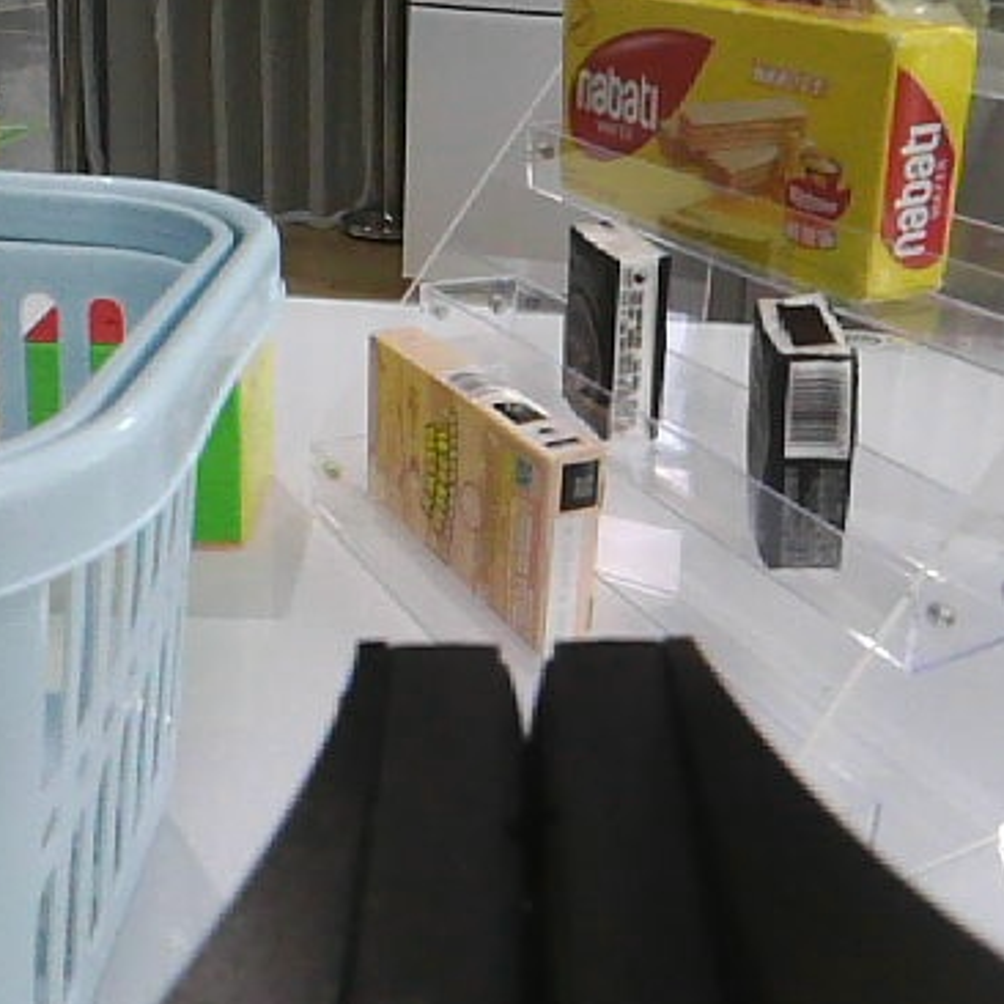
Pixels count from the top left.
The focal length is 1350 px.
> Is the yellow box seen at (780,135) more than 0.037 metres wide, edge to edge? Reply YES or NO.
YES.
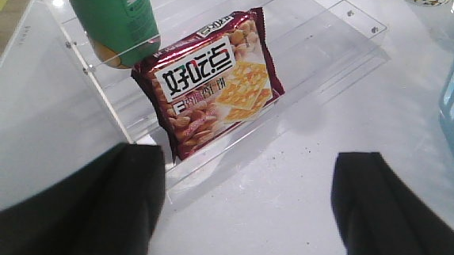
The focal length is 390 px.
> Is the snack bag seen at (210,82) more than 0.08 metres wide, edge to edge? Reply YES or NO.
YES.
